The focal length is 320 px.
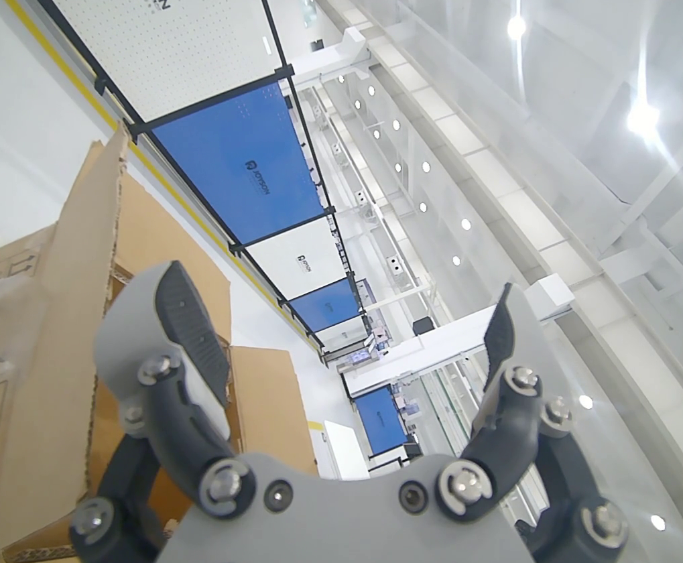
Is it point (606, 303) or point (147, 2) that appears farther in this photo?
point (606, 303)

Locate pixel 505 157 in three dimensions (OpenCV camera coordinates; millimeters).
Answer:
(2888, -2190, 5478)

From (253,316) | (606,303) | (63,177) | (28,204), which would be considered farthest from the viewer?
(606,303)

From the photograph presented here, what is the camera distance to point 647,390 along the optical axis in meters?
3.970

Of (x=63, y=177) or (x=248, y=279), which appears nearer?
(x=63, y=177)

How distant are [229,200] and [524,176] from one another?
16.090 feet

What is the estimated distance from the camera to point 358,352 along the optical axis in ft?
22.155

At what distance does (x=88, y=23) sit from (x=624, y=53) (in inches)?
199.15

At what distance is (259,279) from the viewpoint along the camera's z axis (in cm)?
420.1

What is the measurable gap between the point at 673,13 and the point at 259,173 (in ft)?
14.399

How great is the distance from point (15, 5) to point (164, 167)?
124.4 centimetres

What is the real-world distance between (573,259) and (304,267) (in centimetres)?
408.0

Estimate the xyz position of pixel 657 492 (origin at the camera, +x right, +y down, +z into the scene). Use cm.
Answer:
(455.4, 307.7, 417.9)

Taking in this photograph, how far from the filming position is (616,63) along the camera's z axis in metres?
3.345

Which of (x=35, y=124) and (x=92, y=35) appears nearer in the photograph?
(x=35, y=124)

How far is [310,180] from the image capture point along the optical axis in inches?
120.45

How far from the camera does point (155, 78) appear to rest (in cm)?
194.9

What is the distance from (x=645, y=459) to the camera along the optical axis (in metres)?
4.375

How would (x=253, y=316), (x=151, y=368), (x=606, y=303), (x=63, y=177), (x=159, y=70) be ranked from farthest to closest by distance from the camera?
(x=606, y=303), (x=253, y=316), (x=159, y=70), (x=63, y=177), (x=151, y=368)

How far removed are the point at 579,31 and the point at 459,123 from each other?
8.062 feet

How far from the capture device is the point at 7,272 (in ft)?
0.761

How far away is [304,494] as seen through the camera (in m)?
0.061

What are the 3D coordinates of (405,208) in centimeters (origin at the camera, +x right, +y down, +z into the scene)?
(153.6, -174.9, 764.4)
